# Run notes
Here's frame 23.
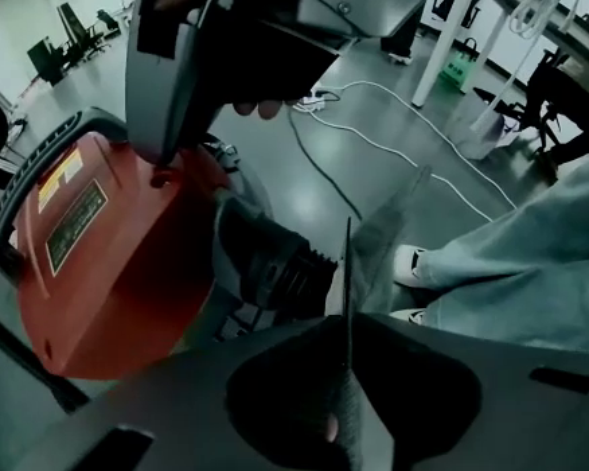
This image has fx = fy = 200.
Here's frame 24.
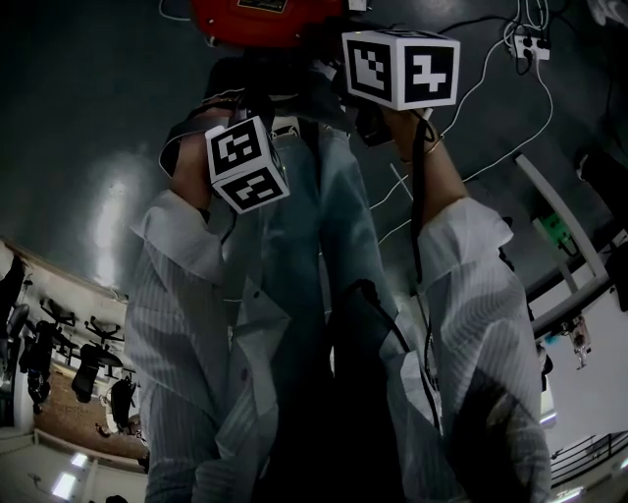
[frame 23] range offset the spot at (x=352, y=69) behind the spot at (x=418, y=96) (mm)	222
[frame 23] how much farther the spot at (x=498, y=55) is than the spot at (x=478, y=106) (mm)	590
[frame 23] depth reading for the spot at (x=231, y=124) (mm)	785
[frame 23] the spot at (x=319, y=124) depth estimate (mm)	765
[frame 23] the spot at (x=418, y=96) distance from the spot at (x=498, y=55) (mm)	2282
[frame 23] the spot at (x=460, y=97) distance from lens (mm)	885
